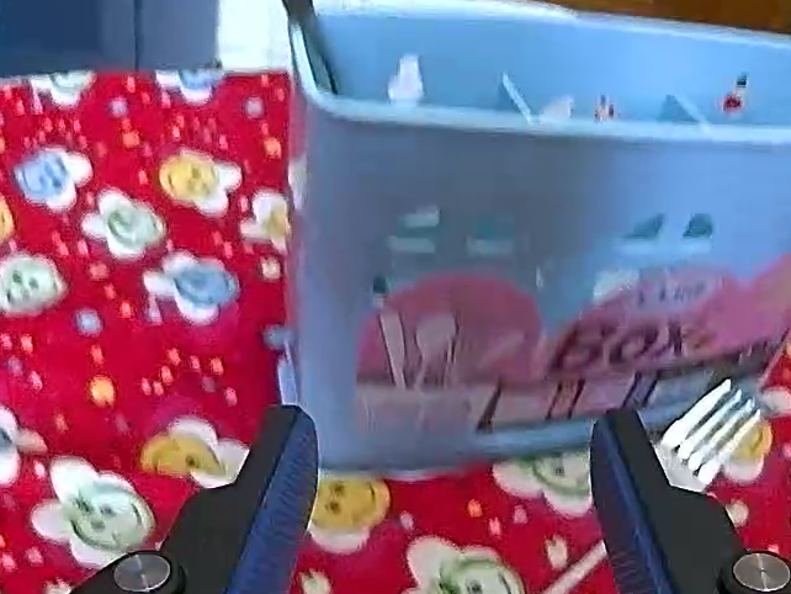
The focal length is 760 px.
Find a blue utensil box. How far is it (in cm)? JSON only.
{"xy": [582, 216], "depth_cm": 18.6}
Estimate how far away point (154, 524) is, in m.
0.208
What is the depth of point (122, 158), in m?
0.346
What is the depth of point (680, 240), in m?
0.201
